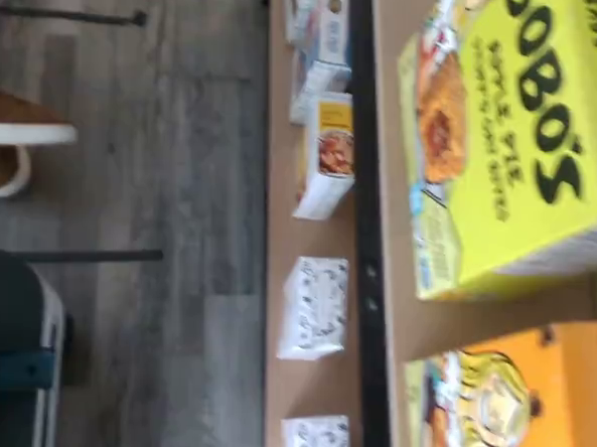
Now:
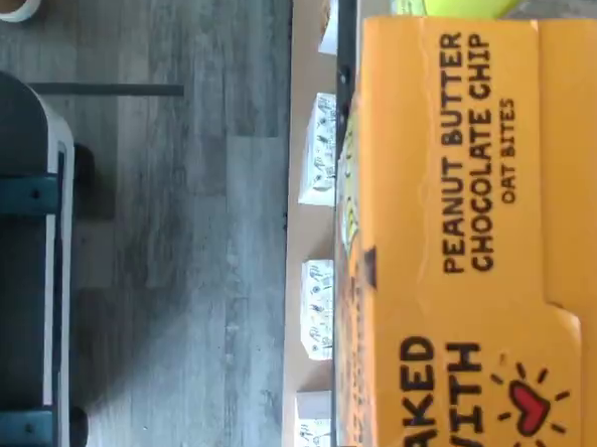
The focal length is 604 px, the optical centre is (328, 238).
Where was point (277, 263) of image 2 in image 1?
[254, 421]
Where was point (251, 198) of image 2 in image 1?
[228, 356]
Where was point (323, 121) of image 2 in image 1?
[306, 282]
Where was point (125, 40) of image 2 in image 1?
[108, 210]
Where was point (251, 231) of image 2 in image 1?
[228, 389]
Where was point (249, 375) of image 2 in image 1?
out of view
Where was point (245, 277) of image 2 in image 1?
[222, 438]
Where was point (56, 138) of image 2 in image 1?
[51, 312]
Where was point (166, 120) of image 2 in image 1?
[146, 283]
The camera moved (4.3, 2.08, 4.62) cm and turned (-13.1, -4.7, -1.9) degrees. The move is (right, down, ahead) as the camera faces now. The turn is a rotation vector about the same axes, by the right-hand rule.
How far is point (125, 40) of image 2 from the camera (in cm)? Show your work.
In image 1: (108, 210)
Lens distortion: small
With the camera's turn undone = (108, 210) rotated by (13.1, 4.7, 1.9) degrees = (159, 64)
Parallax in x = 159 - 125 = 34 px
Pixels from centre = 159 - 328 = -169 px
Depth = (focal length · move right - pixels from centre · move ahead) / parallax = (604 · 4.3 - (-169) · 4.62) / 34 = (2597.2 - (-780.78)) / 34 = 3377.98 / 34 = 99.4 cm
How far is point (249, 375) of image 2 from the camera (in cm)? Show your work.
In image 1: out of view, so can't triangulate
Estimated depth ≈ 98.5 cm
